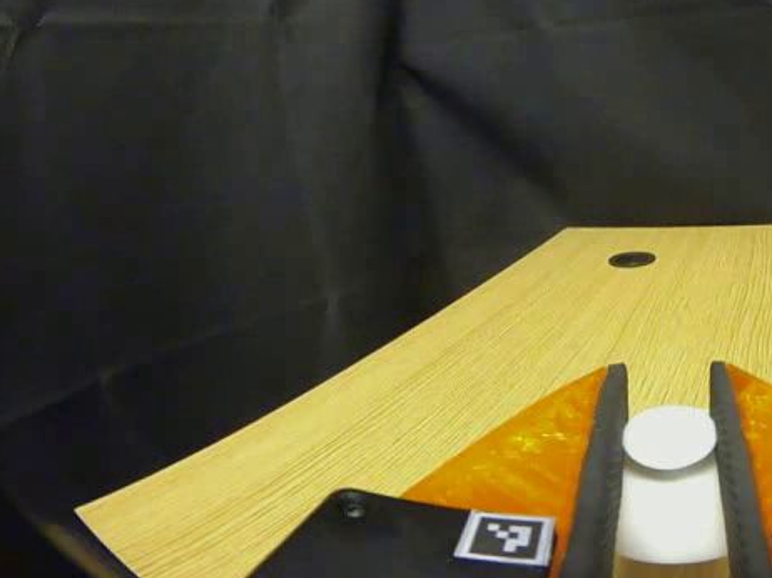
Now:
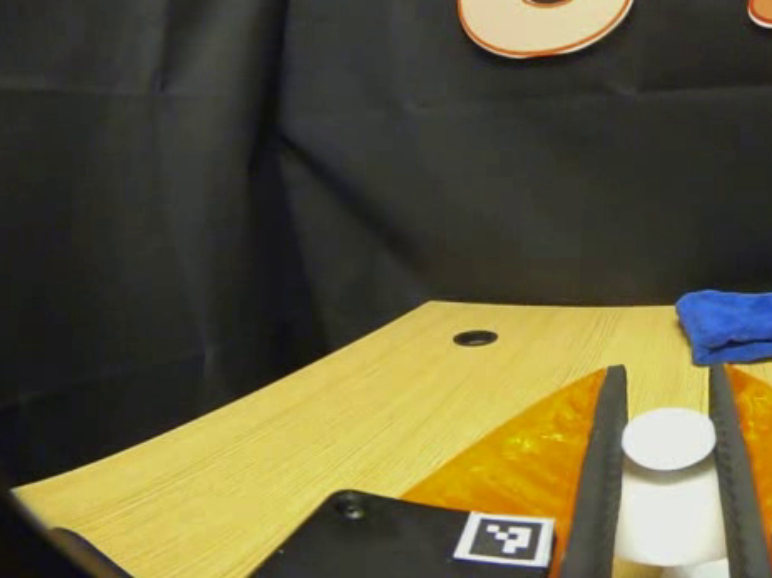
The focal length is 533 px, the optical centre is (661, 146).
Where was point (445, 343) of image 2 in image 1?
[602, 265]
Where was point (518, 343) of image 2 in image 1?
[679, 262]
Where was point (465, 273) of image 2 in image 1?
[607, 195]
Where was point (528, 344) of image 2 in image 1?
[690, 263]
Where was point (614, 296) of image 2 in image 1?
[765, 213]
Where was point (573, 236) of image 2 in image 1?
[729, 153]
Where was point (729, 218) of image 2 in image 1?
out of view
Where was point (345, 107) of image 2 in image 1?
[476, 32]
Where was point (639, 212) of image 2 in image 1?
out of view
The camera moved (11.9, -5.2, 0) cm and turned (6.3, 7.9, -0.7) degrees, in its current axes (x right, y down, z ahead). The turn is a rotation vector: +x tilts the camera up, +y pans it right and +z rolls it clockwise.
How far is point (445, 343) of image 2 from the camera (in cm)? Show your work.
Match in image 1: (602, 265)
Lens distortion: too large to triangulate
Depth by eye ≈ 61.4 cm
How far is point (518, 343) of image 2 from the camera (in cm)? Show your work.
Match in image 1: (679, 262)
Lens distortion: too large to triangulate
Depth by eye ≈ 62.5 cm
